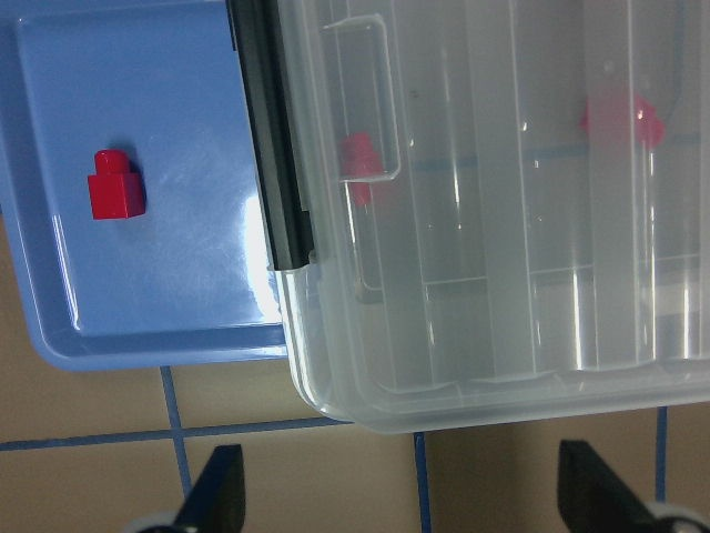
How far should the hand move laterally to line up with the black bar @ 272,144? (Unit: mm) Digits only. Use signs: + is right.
-60
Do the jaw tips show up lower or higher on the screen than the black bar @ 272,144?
lower
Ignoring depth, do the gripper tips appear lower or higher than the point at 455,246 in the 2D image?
lower
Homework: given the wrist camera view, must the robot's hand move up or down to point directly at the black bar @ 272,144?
up
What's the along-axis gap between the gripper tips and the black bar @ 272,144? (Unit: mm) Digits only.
135
